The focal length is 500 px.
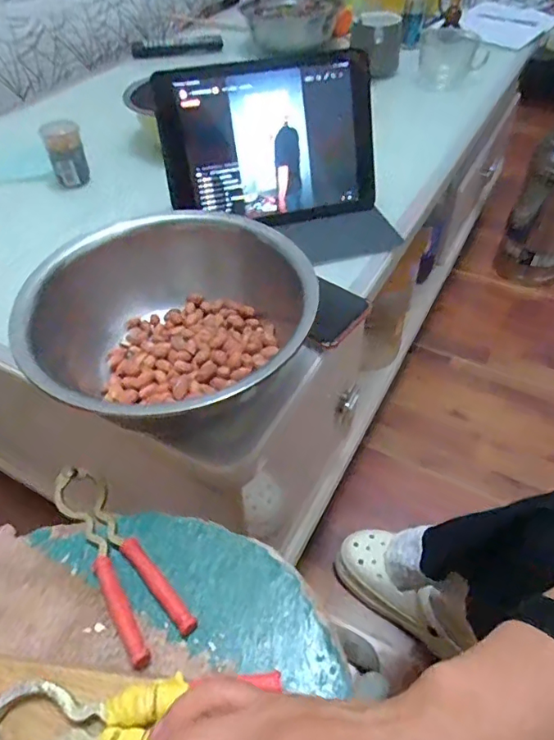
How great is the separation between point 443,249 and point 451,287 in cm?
14.5

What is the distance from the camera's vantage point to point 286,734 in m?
0.198

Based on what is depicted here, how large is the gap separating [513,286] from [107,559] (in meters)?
1.144

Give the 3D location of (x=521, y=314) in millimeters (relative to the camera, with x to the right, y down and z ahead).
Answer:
(576, -130, 1186)

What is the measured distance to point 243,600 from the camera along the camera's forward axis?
13.01 inches

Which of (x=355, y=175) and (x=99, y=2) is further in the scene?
(x=99, y=2)

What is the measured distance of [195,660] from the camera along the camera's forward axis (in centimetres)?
30.5

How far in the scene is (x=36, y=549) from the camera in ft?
1.163

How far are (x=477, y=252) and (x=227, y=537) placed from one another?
1.264m

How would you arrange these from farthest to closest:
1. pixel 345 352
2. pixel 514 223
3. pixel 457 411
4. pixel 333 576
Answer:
1. pixel 514 223
2. pixel 457 411
3. pixel 345 352
4. pixel 333 576

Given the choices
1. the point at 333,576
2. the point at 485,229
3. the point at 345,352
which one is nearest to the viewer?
the point at 333,576

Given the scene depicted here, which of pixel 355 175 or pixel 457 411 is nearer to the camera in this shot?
pixel 355 175

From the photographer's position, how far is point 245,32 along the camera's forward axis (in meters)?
1.030

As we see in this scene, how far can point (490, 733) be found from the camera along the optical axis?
205mm

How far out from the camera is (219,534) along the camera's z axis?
0.359 metres

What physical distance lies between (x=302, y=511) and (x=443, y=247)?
0.625 m

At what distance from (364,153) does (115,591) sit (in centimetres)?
52.8

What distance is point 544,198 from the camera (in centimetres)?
111.8

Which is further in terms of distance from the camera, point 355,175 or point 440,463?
point 440,463

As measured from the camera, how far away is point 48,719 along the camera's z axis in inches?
10.84

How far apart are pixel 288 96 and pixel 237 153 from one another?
8.1 centimetres

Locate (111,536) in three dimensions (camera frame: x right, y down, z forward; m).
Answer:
(-0.115, 0.117, 0.353)

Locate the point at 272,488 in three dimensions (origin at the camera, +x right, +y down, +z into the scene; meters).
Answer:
(-0.007, 0.191, 0.811)
